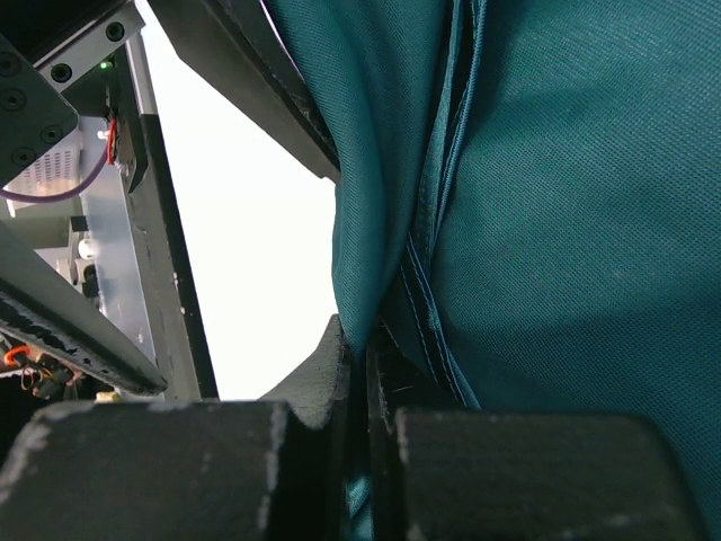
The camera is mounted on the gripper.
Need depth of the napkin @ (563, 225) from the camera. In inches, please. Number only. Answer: 4.3
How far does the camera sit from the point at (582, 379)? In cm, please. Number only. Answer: 11.1
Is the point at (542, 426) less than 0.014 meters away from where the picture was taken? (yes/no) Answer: No
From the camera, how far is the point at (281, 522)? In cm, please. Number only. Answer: 3.6
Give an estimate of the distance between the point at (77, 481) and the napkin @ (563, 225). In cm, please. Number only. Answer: 10.9
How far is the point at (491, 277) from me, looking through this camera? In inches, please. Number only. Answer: 4.5
